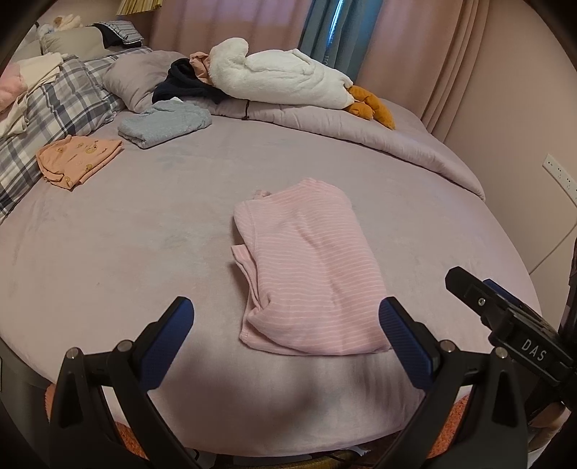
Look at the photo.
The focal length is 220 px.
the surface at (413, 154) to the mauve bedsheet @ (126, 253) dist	85.0 centimetres
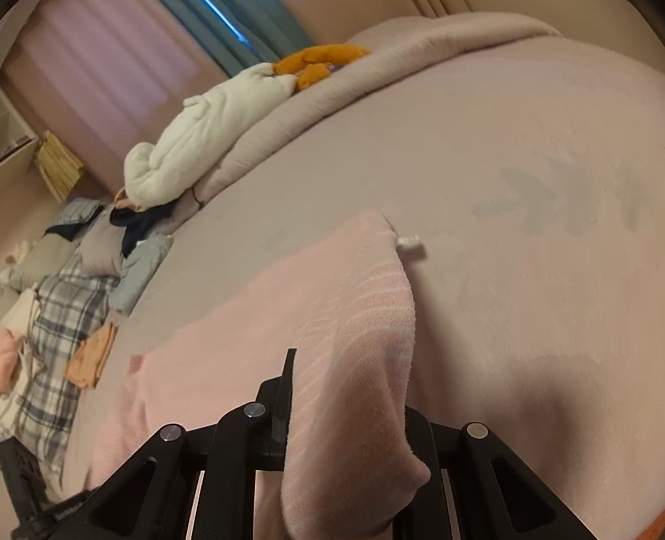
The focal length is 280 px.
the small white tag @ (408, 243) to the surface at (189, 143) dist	58.7 centimetres
